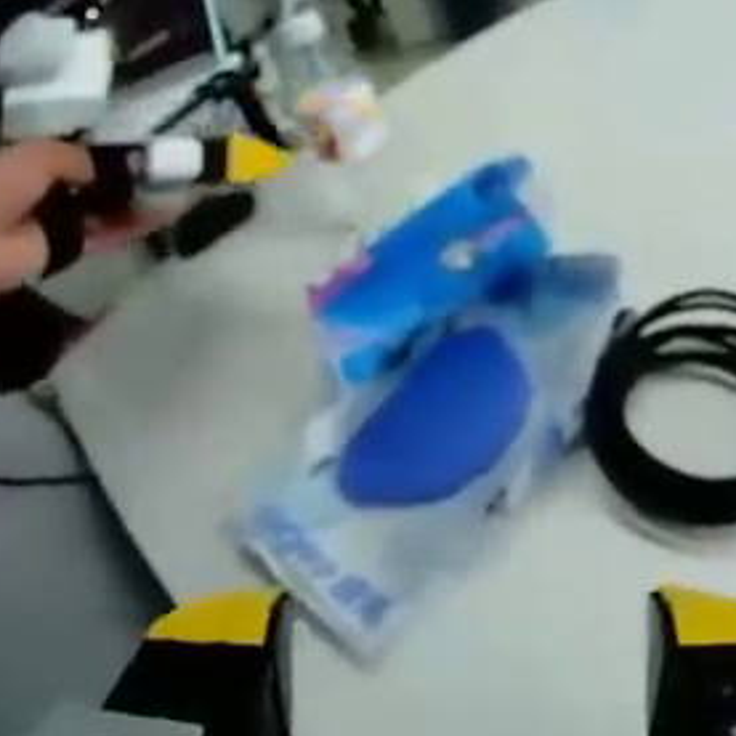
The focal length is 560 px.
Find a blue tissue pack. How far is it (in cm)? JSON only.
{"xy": [463, 333], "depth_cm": 29.5}
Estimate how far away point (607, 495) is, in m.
0.215
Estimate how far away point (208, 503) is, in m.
0.282
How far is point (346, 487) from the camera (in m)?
0.251
